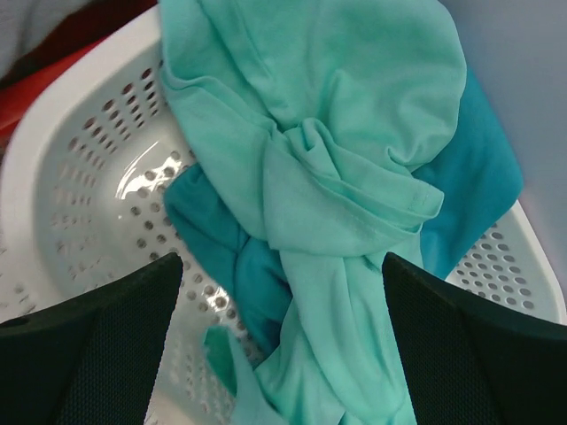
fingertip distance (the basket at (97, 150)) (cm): 11
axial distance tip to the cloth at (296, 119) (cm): 11
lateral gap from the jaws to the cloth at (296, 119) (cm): right 1
